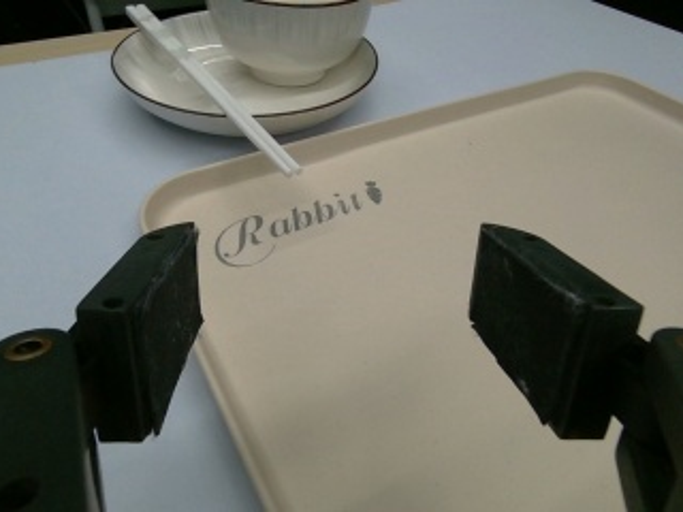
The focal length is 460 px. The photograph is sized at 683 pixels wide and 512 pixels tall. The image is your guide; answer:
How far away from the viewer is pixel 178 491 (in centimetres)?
14.7

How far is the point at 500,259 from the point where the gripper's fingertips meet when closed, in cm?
3.4

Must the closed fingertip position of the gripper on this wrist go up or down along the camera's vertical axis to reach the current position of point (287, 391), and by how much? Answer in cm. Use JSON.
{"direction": "down", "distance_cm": 4.9}

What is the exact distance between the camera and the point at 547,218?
26.4cm

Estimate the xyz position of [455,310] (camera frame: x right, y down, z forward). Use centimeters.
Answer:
(5.0, 2.4, 21.1)

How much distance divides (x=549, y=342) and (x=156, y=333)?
0.067m

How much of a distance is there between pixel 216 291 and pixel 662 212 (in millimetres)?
255

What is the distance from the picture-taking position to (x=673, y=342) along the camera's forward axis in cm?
7.2

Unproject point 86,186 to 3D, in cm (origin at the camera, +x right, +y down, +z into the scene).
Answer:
(-14.3, -3.9, 24.8)

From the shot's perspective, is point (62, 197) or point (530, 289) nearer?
point (530, 289)

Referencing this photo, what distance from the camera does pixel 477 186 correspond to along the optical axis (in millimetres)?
279

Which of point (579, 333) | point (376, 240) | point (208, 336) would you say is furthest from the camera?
point (376, 240)

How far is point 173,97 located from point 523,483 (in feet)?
0.974

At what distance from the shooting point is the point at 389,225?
24.6 cm

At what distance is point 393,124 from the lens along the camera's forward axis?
30.3 cm

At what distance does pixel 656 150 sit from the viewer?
1.076 ft

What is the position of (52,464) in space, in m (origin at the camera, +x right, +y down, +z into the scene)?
(-0.032, 0.023, 0.048)

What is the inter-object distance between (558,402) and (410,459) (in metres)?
0.094

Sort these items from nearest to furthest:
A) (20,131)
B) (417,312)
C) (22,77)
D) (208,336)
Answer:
1. (208,336)
2. (417,312)
3. (20,131)
4. (22,77)

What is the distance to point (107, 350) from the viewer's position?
0.069 metres

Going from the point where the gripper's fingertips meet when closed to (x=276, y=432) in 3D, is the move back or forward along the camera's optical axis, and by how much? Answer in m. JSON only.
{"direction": "forward", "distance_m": 0.049}

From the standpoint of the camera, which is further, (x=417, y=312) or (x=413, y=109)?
(x=413, y=109)

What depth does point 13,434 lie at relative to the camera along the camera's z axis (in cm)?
5.2

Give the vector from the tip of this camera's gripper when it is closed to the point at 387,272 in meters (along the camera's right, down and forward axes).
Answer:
(0.020, 0.006, 0.111)

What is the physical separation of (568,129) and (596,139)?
0.76 inches

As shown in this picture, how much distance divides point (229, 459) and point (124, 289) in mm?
105

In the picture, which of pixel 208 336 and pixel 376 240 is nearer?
pixel 208 336
